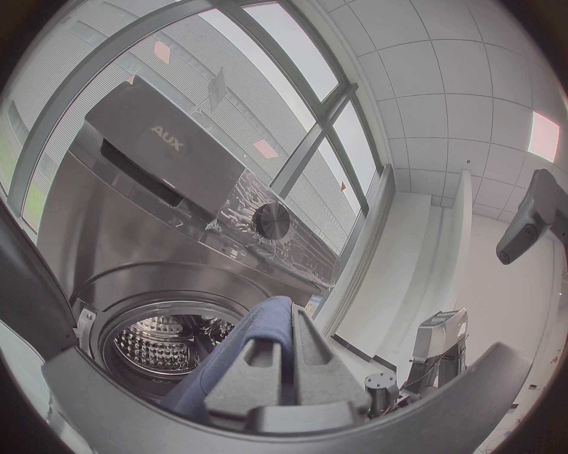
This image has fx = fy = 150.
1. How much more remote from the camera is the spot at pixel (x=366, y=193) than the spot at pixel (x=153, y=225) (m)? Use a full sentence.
Relative to the camera, the spot at pixel (x=366, y=193) is deeper than the spot at pixel (x=153, y=225) by 2.08 m.
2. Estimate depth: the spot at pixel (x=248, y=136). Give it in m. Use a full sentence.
From the viewpoint of this photo, the spot at pixel (x=248, y=136) is 0.97 m away.
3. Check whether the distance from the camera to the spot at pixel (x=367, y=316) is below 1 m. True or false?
false
